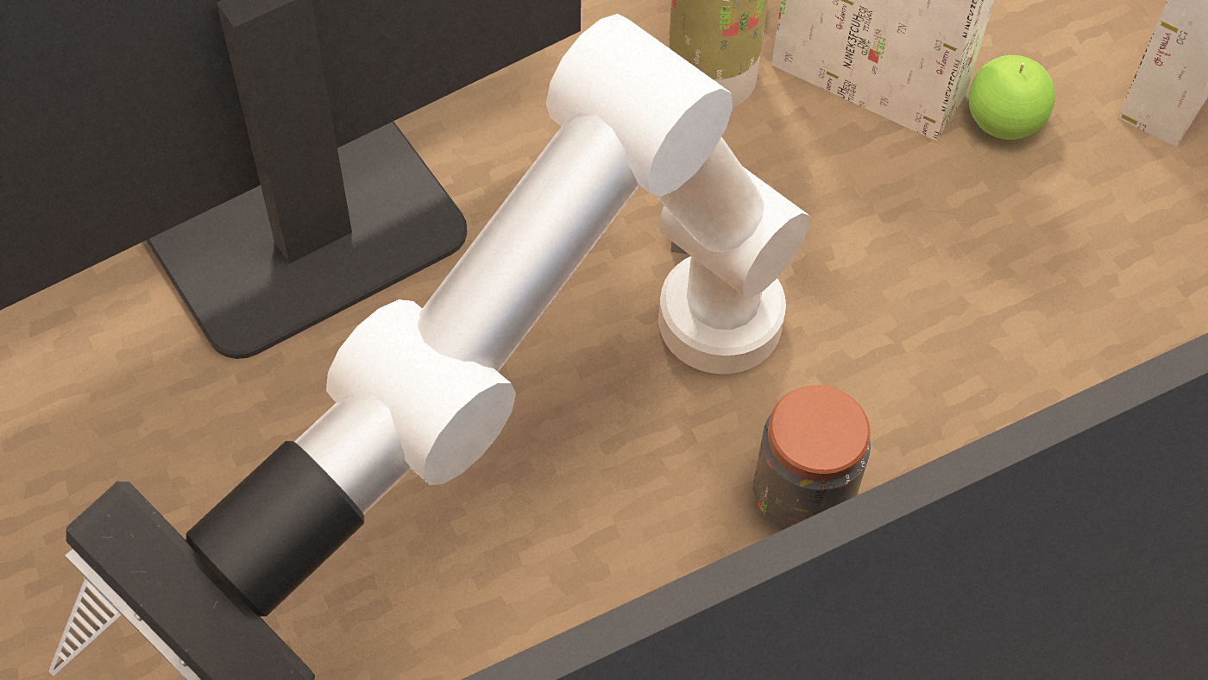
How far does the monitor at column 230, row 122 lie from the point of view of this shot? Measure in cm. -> 124 cm
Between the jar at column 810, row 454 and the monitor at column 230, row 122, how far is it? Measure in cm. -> 46 cm
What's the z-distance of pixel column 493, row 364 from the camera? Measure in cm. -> 98 cm
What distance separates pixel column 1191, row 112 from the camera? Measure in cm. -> 142 cm
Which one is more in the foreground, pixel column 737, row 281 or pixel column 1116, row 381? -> pixel column 1116, row 381
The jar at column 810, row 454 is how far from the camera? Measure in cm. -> 119 cm
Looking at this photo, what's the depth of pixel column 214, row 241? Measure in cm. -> 137 cm
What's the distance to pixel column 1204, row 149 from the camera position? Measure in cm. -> 145 cm
